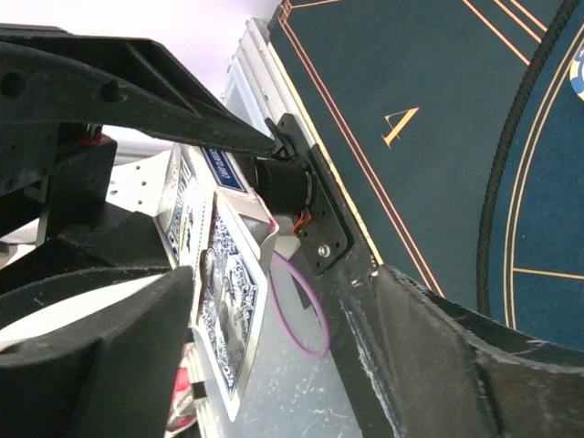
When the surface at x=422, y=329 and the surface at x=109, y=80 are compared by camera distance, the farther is the surface at x=109, y=80.
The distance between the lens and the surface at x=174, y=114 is 15.6cm.
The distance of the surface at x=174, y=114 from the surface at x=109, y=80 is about 2.7cm.
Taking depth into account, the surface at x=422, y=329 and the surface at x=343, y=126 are 34.8cm apart.
